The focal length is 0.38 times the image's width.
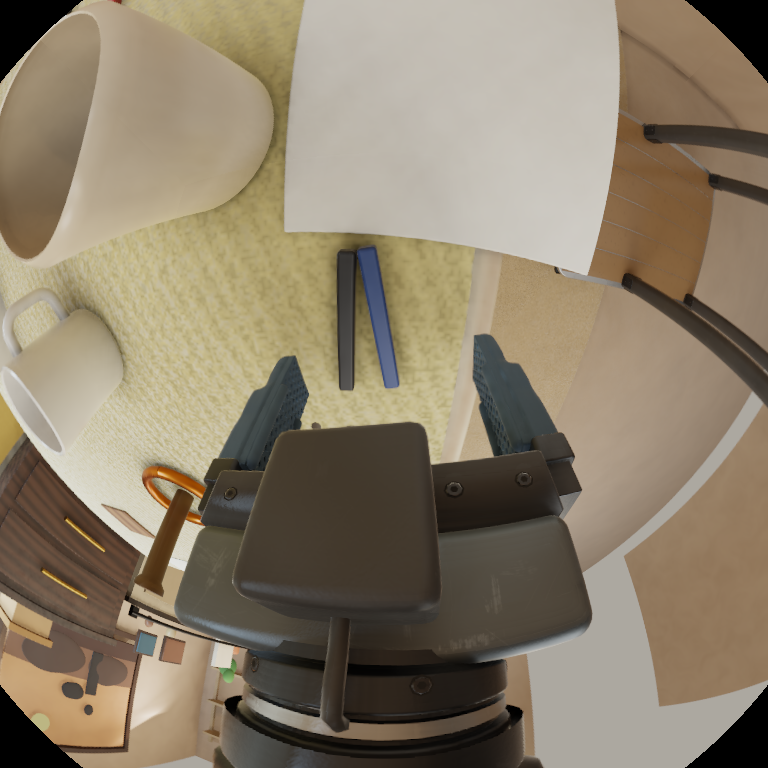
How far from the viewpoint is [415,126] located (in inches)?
4.03

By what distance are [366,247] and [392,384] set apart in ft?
0.282

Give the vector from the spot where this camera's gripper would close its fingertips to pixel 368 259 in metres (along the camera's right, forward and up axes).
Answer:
(-0.009, -0.018, 0.053)

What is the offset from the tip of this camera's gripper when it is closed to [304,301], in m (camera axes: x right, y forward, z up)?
(-0.048, 0.006, 0.039)

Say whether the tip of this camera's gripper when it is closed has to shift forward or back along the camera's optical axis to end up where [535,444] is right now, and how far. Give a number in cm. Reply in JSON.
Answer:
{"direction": "back", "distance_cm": 7.6}

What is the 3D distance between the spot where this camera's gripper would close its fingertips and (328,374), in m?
0.053

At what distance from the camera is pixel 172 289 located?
0.507 ft

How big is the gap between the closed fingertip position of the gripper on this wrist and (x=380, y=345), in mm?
17

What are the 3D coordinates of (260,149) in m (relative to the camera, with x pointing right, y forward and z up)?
(-0.059, 0.100, 0.112)

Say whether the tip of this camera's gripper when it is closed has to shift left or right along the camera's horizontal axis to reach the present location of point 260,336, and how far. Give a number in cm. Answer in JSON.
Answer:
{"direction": "left", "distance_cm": 8.1}

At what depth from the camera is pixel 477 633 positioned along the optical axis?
38mm

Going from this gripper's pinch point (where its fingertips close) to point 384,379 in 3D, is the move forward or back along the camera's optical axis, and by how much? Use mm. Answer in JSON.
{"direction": "forward", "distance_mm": 26}

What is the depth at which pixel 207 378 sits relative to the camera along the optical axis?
0.652 ft

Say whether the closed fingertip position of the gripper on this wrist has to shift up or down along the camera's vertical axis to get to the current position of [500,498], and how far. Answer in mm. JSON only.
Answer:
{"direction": "down", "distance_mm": 36}

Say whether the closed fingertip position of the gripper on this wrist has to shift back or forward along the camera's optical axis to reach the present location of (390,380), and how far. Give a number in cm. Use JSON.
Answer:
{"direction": "forward", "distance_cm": 2.7}

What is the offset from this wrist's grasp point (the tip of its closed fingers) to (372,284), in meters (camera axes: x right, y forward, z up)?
(-0.007, -0.010, 0.042)

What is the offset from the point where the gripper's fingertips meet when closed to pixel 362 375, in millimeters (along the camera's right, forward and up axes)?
(-15, 37, -4)

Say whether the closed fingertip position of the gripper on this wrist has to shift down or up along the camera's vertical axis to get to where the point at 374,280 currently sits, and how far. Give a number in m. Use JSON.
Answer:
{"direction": "up", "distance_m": 0.044}
